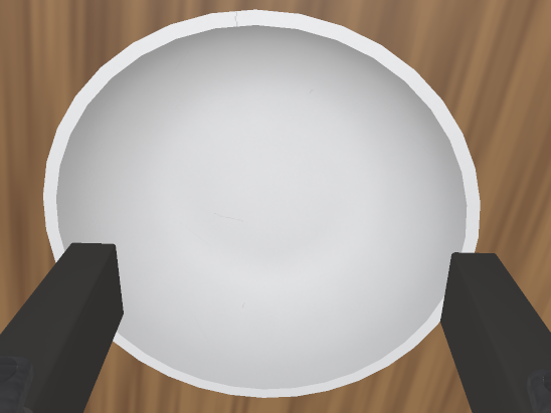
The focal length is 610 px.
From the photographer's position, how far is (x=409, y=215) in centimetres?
15.7

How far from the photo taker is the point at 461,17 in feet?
0.477

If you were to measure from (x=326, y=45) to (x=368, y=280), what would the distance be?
2.70 inches

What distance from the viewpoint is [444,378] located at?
19.5cm

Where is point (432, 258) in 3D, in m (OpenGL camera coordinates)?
(0.040, -0.013, -0.153)

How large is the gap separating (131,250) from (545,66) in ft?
0.385

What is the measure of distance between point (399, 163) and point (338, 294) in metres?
0.043

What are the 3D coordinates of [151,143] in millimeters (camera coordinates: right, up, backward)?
(-32, 16, -157)

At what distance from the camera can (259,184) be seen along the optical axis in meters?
0.164

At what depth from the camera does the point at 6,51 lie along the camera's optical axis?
155mm

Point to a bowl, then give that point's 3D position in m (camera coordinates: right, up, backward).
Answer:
[265,200], at (-0.003, 0.002, -0.166)

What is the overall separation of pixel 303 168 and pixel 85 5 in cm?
6.8

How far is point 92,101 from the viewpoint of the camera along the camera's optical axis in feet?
0.430

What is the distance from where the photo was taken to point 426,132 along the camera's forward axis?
5.44 inches

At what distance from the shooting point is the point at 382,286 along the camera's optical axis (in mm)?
165
